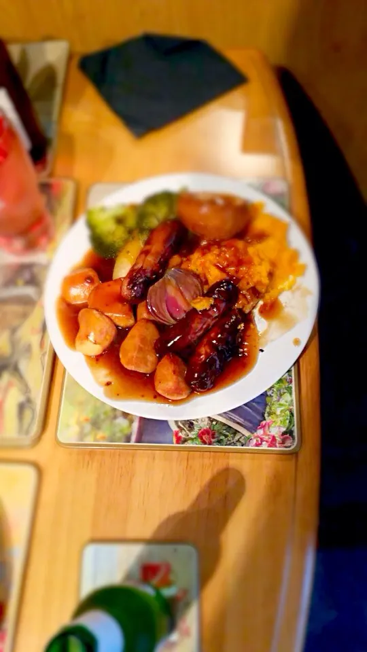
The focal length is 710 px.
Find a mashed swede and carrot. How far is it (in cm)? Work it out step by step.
Location: (250, 259)
Edge pixels: (170, 264), (298, 255)
Span in pixels = sqrt((298 - 170)^2 + (264 - 255)^2) = 128 px
True span: about 12.8 cm
Depth = focal length * true span / span in pixels = 710 * 12.8 / 128 = 71.0 cm
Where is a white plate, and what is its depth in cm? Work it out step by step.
Location: (271, 352)
Edge pixels: (47, 280), (312, 327)
Span in pixels = sqrt((312 - 47)^2 + (327 - 280)^2) = 269 px
True span: about 26.2 cm
Depth = focal length * true span / span in pixels = 710 * 26.2 / 269 = 69.2 cm
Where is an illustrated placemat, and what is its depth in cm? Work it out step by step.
Location: (207, 431)
Edge pixels: (58, 429), (295, 378)
Span in pixels = sqrt((295 - 58)^2 + (429 - 378)^2) = 242 px
True span: about 22.6 cm
Depth = focal length * true span / span in pixels = 710 * 22.6 / 242 = 66.3 cm
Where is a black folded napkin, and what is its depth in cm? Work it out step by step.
Location: (158, 79)
Edge pixels: (93, 81), (242, 75)
Span in pixels = sqrt((242 - 93)^2 + (81 - 75)^2) = 149 px
True span: about 17.9 cm
Depth = focal length * true span / span in pixels = 710 * 17.9 / 149 = 85.3 cm
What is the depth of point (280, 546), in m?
0.619
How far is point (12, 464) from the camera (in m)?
0.670
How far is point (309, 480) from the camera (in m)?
0.639
